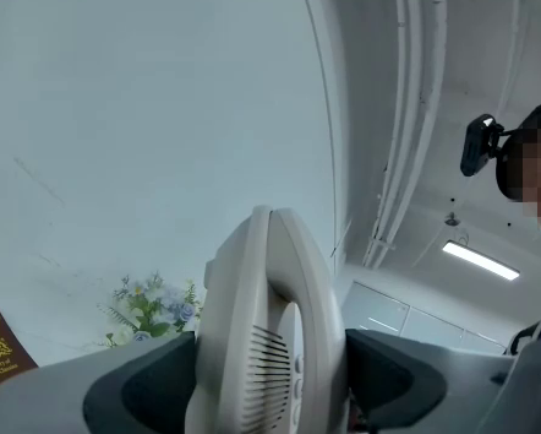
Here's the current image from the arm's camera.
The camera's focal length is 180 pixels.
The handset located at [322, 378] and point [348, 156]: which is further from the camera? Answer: point [348, 156]
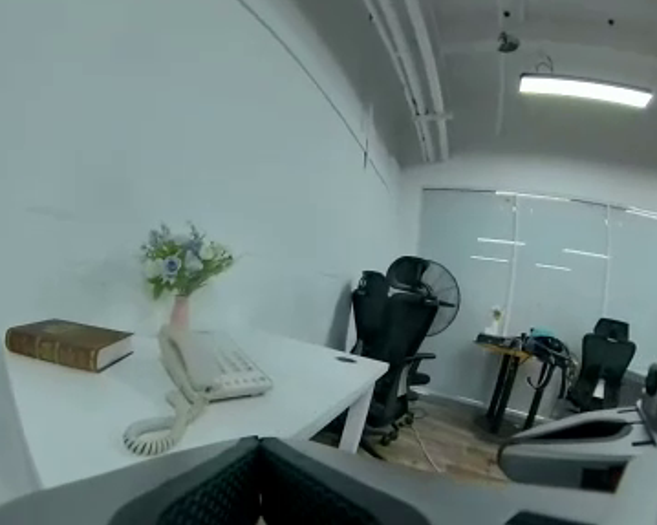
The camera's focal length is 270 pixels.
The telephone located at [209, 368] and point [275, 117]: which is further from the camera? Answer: point [275, 117]
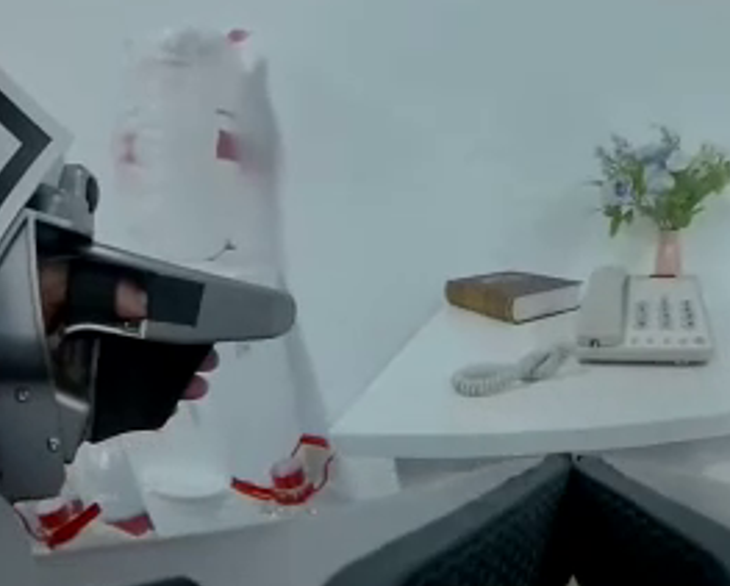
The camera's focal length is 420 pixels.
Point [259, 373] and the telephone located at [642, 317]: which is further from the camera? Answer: point [259, 373]
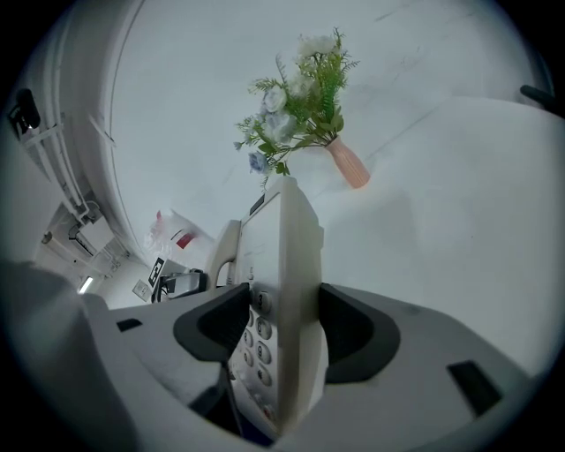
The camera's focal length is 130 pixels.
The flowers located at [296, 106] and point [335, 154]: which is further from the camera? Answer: point [335, 154]
